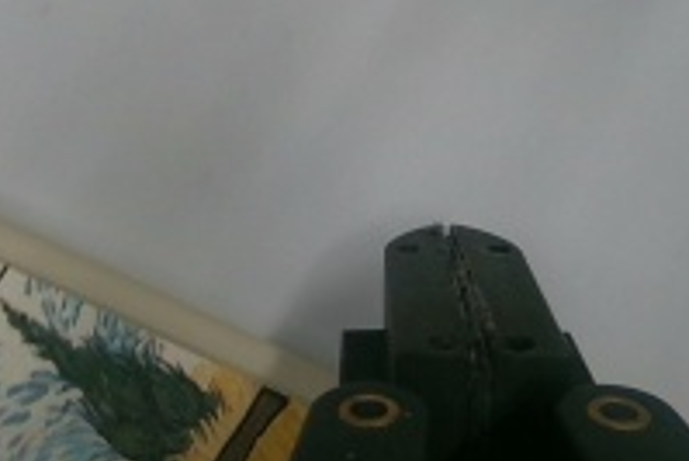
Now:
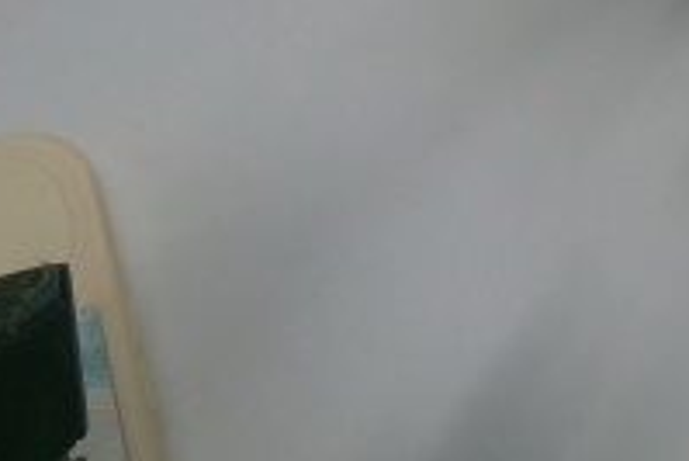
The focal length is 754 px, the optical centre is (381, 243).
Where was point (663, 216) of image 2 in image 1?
[389, 104]
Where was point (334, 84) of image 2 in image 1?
out of view
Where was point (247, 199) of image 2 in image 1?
out of view
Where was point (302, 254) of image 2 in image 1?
out of view
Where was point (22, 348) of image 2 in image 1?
on the gripper
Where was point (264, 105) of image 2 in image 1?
out of view
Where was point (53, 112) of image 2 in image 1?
out of view
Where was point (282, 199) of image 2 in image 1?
out of view
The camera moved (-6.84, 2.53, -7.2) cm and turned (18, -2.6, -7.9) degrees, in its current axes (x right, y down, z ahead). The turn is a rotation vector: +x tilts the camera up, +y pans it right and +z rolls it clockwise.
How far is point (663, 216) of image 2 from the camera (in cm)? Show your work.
Match in image 1: (389, 104)
Lens distortion: small
Without the rotation = (389, 104) rotated by (-18, 2.6, 7.9) degrees = (426, 347)
Shift in x = 426 − 663 = -237 px
Pixels from centre = 426 − 381 = 45 px
Depth = (focal length × move right − pixels from centre × move ahead) ÷ shift = (754 × (-6.84) − 45 × (-7.2)) ÷ (-237) = (-5157.36 − (-324)) ÷ (-237) = -4833.36 ÷ (-237) = 20.4 cm
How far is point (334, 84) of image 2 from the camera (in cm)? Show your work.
Match in image 1: out of view, so can't triangulate
Estimated depth ≈ 21.6 cm
